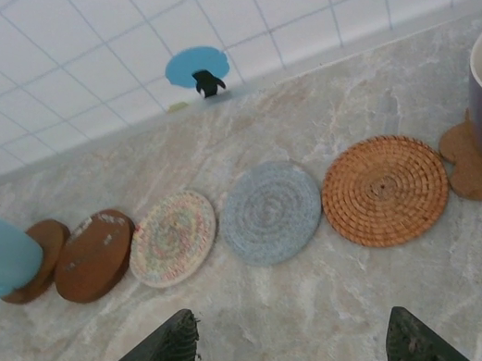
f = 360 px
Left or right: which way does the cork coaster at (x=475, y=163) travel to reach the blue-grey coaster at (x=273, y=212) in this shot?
left
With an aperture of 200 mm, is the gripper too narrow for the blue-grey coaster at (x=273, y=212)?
No.
